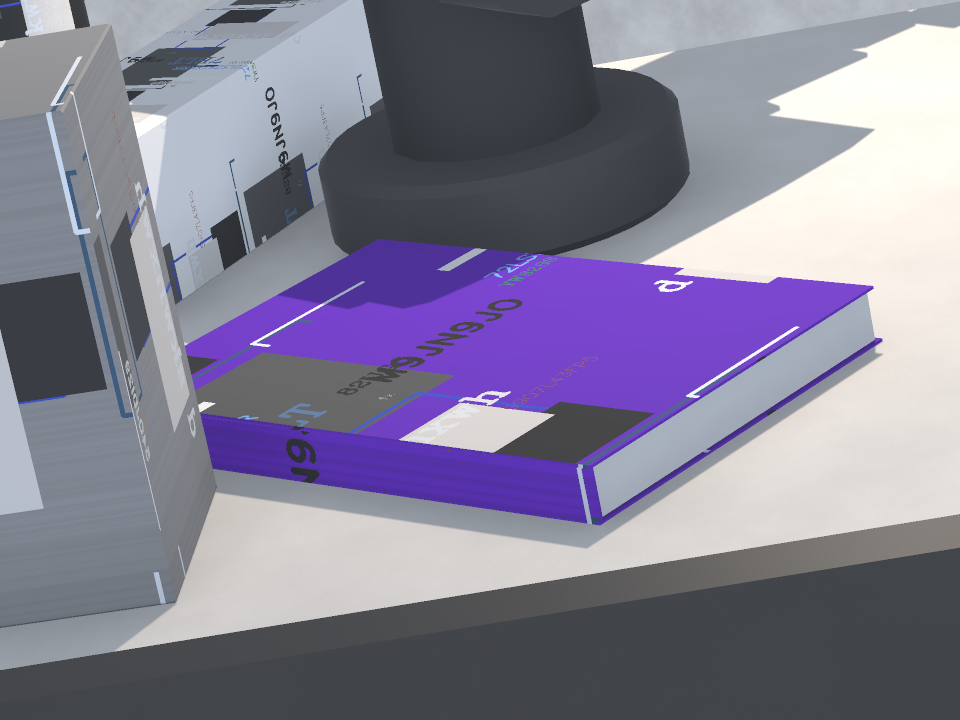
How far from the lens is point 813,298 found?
1.502 metres

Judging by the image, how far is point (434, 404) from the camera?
1.476m

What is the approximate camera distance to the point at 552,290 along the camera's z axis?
5.123 feet

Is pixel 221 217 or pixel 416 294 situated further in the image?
pixel 221 217

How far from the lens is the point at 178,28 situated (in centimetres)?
180.0

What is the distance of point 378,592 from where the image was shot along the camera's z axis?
138.7 cm

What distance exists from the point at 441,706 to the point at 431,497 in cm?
40.0

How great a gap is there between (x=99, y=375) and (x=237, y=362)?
174mm

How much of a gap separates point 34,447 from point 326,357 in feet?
0.568

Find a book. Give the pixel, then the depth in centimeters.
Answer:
[512,374], 148.9 centimeters

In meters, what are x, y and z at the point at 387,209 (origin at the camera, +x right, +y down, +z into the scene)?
(-0.035, -0.057, 1.664)

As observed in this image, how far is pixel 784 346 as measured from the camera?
147.1cm

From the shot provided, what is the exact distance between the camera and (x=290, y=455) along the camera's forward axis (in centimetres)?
148.8

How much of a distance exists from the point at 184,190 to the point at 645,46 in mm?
3290

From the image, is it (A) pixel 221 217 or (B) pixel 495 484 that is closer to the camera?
(B) pixel 495 484

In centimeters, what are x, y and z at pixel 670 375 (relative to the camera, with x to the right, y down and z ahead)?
(6.3, 0.5, 145.9)

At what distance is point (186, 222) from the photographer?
5.555 ft

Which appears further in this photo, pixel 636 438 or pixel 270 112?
pixel 270 112
